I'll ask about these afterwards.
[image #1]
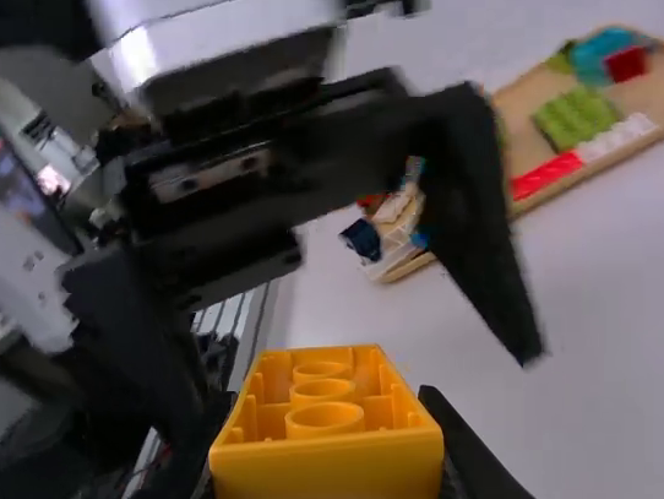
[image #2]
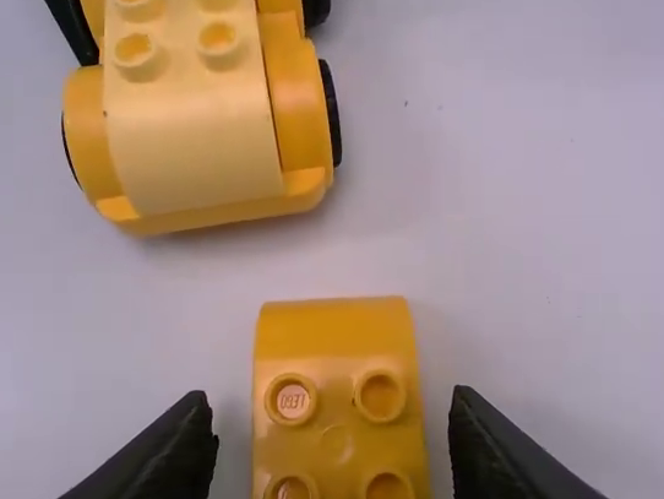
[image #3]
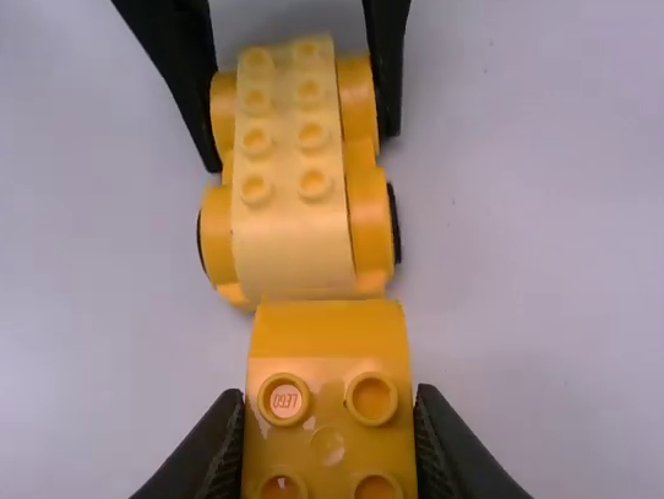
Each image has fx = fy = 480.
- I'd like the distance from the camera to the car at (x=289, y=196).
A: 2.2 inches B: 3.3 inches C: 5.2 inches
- C: 5.2 inches
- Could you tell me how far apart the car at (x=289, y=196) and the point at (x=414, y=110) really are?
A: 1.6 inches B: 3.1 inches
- B: 3.1 inches
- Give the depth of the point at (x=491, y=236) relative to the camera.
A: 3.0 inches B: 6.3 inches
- B: 6.3 inches
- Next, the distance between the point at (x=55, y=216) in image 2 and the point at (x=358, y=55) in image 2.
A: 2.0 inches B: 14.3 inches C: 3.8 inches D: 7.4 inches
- C: 3.8 inches
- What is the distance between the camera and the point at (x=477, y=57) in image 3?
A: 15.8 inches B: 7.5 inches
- B: 7.5 inches
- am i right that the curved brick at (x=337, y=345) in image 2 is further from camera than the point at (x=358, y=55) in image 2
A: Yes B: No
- B: No
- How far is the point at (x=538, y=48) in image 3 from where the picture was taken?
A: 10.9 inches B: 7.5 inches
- B: 7.5 inches
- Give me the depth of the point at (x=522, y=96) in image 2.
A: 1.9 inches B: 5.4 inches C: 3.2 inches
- B: 5.4 inches
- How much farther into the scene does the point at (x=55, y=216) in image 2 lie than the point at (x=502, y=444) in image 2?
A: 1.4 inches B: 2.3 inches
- B: 2.3 inches
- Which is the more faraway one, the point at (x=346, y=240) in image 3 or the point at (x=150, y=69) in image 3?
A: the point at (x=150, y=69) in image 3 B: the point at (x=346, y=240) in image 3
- A: the point at (x=150, y=69) in image 3
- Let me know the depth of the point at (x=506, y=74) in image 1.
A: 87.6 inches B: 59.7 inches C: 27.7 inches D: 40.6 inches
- C: 27.7 inches
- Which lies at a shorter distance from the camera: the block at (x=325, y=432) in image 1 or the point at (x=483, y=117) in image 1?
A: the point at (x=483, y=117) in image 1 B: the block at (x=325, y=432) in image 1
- B: the block at (x=325, y=432) in image 1
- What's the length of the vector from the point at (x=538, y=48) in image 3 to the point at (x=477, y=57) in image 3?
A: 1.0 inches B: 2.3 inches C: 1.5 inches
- A: 1.0 inches
